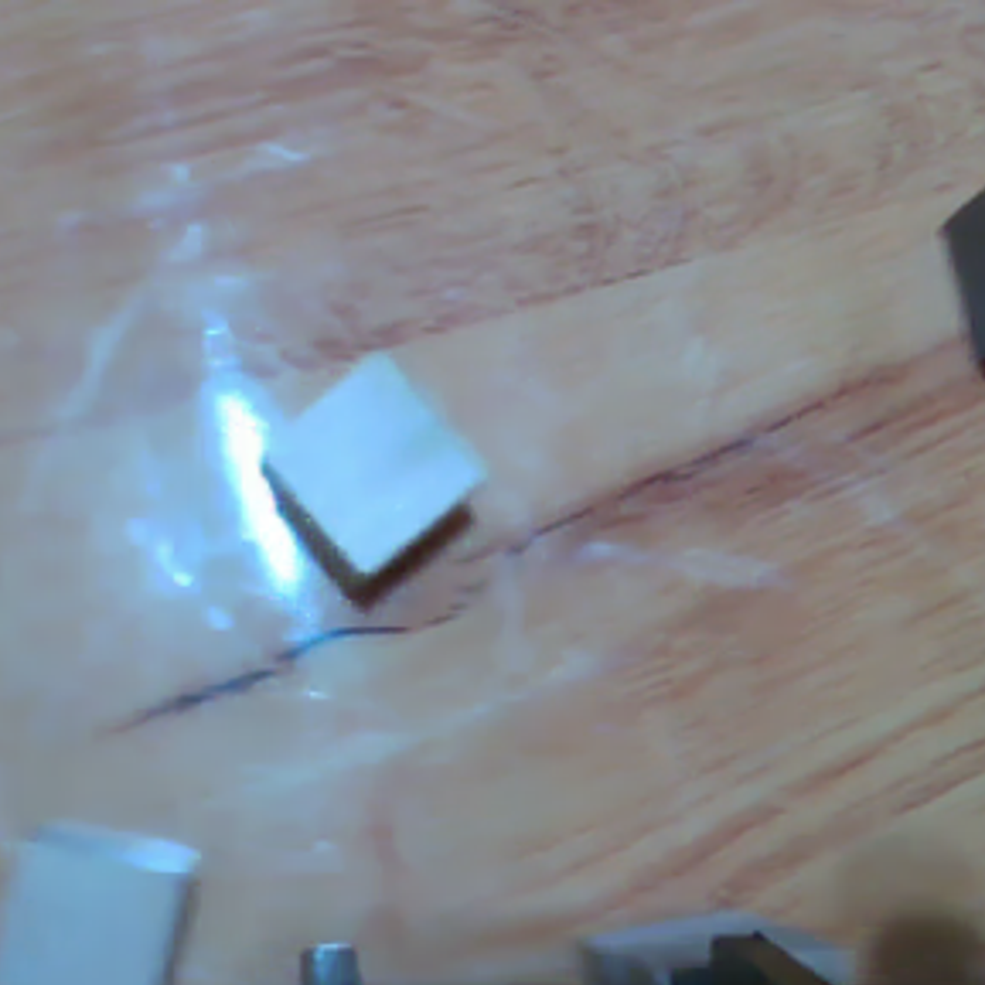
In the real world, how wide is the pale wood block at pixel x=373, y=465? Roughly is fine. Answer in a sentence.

To fit around the pale wood block at pixel x=373, y=465, the fingers should spread 0.03 m.

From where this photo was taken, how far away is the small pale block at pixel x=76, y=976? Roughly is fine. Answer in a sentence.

The small pale block at pixel x=76, y=976 sits 0.27 m from the camera.

